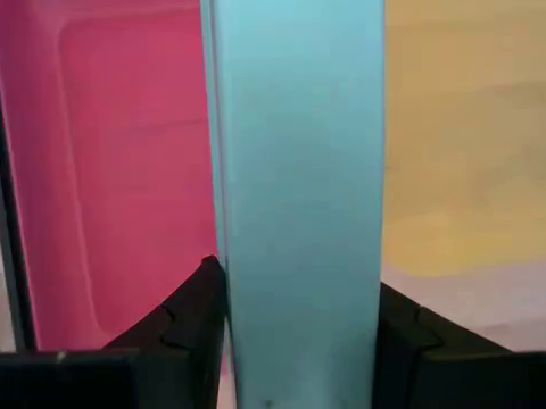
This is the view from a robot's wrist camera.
Query: So how far away from us is the pale teal stapler located at column 296, row 170 in this picture (cm)? Roughly is fine. Answer in JSON.
Result: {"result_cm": 7}
Query: Which is the closer of the two, the spot at pixel column 184, row 102 or the spot at pixel column 408, row 378? Answer in JSON.
Result: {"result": "spot at pixel column 408, row 378"}
Query: Need the farther of the spot at pixel column 478, row 288 and the spot at pixel column 109, row 250 from the camera. Answer in JSON.
Result: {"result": "spot at pixel column 478, row 288"}
Query: What's the depth to the spot at pixel column 208, row 159 (cm)? Roughly is fine. Answer in JSON.
Result: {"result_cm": 27}
